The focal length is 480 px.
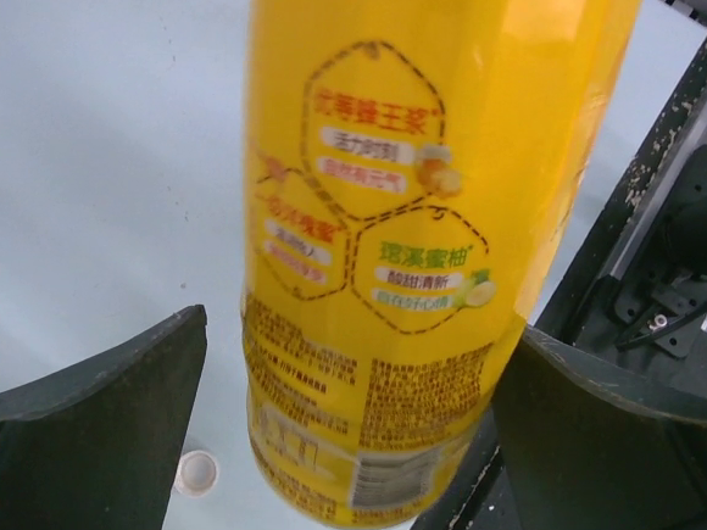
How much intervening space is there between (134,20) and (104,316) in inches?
10.99

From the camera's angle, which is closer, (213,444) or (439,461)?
(439,461)

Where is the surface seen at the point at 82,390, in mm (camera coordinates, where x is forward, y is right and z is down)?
(84, -49, 23)

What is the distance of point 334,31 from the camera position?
0.230 feet

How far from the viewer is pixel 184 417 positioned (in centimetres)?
13.3

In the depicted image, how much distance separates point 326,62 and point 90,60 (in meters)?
0.449

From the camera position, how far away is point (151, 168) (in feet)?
1.321

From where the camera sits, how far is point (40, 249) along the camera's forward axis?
378 millimetres

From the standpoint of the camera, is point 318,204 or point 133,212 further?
point 133,212

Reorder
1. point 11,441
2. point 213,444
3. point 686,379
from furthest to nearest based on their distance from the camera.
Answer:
1. point 686,379
2. point 213,444
3. point 11,441

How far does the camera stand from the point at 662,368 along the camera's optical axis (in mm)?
388

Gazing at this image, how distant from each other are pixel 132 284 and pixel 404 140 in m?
0.355

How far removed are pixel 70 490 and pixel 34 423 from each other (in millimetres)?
17

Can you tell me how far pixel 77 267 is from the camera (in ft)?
1.237

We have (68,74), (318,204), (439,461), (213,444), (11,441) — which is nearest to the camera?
(11,441)

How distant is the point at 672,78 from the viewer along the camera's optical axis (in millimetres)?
468

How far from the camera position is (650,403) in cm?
7.7

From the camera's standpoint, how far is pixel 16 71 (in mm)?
415

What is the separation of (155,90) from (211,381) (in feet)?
0.860

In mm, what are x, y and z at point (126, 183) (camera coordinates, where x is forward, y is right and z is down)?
(397, -192, -69)

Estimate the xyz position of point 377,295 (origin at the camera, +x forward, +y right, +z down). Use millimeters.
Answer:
(90, 4, 6)

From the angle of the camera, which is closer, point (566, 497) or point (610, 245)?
point (566, 497)
